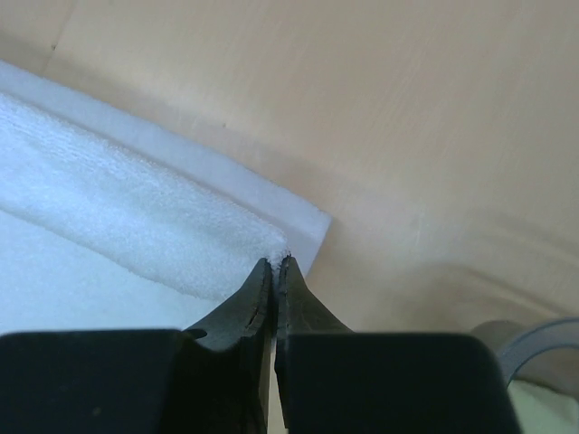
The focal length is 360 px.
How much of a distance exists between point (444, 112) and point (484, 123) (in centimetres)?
2.7

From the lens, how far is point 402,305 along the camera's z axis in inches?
9.50

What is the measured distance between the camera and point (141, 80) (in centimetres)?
24.4

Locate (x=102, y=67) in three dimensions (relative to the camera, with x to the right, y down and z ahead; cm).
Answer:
(-13.1, -10.6, 24.6)

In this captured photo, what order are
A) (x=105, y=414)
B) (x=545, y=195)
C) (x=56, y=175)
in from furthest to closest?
(x=545, y=195) > (x=56, y=175) > (x=105, y=414)

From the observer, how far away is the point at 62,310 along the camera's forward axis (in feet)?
0.83

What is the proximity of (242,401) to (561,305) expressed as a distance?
10.12 inches

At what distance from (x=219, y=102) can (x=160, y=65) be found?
4.9 cm

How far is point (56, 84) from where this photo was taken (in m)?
0.25

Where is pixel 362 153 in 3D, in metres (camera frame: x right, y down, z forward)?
(0.047, -0.044, 0.238)

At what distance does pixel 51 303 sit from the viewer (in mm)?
253

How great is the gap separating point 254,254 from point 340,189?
10.0cm

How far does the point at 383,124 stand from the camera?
0.24 m

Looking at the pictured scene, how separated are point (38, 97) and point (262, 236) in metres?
0.20

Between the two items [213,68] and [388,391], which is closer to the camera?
[388,391]

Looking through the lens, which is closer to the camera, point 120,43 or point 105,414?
point 105,414

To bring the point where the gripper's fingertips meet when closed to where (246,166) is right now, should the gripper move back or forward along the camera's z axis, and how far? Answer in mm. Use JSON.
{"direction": "forward", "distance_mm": 93}

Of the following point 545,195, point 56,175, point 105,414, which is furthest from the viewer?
point 545,195

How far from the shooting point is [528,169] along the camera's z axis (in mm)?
231

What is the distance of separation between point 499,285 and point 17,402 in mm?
263

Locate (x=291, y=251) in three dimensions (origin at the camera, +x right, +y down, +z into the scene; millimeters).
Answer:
(0, 21, 238)

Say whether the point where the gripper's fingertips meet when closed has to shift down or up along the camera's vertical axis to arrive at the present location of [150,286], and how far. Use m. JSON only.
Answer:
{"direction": "down", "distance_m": 0.026}

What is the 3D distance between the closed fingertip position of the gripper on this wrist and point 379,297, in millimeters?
118

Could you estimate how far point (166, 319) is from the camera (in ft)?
0.78

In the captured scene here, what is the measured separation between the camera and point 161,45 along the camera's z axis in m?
0.24

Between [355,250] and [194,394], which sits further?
[355,250]

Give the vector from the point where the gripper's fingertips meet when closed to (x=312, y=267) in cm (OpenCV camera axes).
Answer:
(2.0, 1.3, 9.5)
